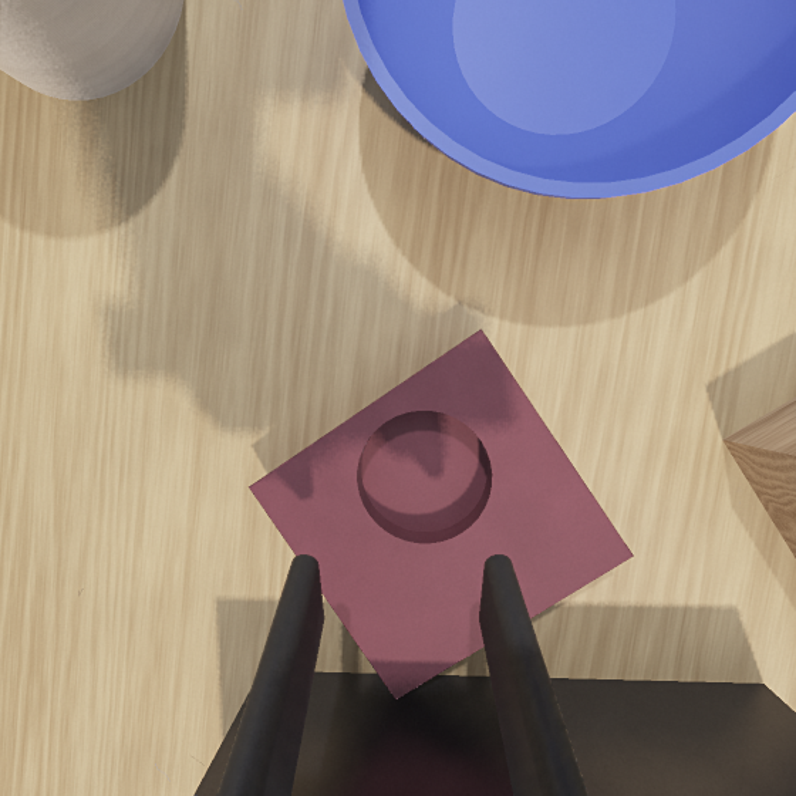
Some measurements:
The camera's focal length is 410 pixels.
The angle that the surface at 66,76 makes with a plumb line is 4°.
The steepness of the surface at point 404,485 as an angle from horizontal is 0°.
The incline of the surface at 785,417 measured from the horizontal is 90°.
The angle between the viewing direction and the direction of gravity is 5°.
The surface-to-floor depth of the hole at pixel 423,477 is 0.9 cm.
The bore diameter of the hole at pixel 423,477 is 4.1 cm.
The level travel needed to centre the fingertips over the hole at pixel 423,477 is 1.8 cm.
